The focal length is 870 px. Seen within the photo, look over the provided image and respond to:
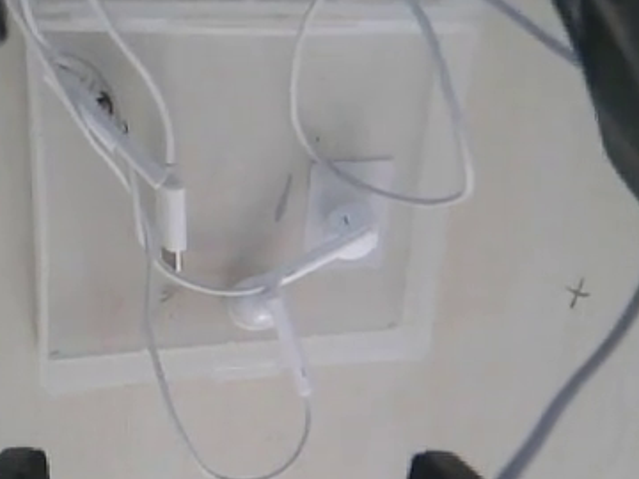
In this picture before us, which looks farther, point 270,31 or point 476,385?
point 476,385

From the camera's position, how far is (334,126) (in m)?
0.236

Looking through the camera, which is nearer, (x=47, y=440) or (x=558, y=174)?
(x=47, y=440)

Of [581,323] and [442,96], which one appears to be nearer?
[442,96]

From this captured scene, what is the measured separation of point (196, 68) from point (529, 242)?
0.117 m

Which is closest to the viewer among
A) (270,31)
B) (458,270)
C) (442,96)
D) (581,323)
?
(270,31)

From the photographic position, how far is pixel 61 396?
233 mm

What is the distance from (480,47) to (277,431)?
124mm

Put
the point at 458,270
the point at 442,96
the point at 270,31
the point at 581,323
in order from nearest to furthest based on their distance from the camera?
1. the point at 270,31
2. the point at 442,96
3. the point at 458,270
4. the point at 581,323

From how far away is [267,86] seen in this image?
225 millimetres

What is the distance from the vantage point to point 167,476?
10.02 inches

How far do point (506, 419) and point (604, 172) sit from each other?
0.277 ft

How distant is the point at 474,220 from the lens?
0.864 feet

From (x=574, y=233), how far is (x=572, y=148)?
0.090ft

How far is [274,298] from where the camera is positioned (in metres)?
0.238

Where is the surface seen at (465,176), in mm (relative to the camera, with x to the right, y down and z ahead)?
(41, -18, 257)

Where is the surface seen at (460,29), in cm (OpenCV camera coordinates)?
(3.7, -5.6, 24.1)

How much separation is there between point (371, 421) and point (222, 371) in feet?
0.178

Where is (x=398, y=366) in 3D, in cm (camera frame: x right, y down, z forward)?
(2.4, 3.9, 27.1)

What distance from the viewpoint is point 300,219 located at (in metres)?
0.242

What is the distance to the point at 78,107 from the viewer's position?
0.680 feet

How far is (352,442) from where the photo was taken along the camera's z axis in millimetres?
275

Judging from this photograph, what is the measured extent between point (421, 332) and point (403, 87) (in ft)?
0.248
